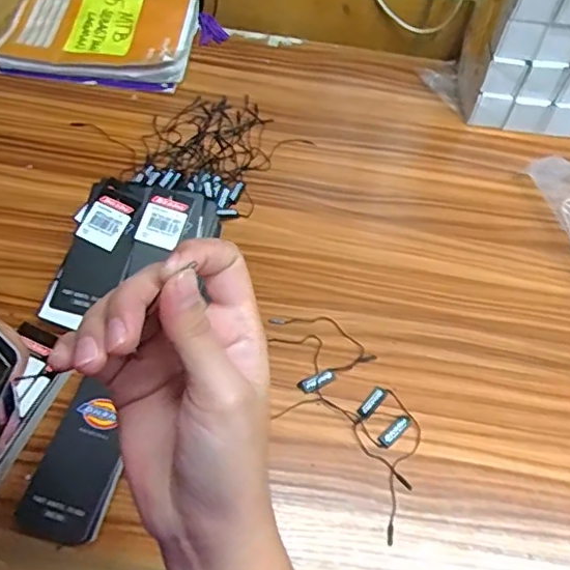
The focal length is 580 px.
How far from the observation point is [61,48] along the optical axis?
2.117 ft

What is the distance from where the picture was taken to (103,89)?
2.072ft

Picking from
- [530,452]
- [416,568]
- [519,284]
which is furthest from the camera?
[519,284]

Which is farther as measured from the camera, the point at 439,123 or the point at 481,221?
the point at 439,123

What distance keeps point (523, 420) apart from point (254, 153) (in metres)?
0.35

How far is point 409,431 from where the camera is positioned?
1.484 ft

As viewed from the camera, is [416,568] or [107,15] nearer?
[416,568]

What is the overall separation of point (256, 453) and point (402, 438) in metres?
0.24

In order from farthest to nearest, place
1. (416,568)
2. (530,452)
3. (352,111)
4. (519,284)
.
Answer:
1. (352,111)
2. (519,284)
3. (530,452)
4. (416,568)

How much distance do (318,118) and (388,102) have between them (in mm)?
86

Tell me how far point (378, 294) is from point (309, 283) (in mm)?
62

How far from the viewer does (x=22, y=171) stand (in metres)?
0.57

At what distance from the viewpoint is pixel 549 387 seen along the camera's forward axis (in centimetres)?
48.0

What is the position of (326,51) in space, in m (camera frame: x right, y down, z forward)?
(0.052, -0.288, 0.697)

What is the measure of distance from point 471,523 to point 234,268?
0.940 ft

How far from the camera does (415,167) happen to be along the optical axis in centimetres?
61.3

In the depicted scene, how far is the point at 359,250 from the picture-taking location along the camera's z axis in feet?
1.78

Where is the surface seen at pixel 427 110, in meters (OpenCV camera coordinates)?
(0.161, -0.198, 0.646)

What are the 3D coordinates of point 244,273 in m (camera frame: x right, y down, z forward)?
(-0.017, -0.006, 0.251)

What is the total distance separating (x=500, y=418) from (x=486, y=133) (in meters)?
0.33

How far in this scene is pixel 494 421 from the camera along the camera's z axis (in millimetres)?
465

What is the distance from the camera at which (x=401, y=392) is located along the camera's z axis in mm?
470

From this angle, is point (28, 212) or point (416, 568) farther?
point (28, 212)
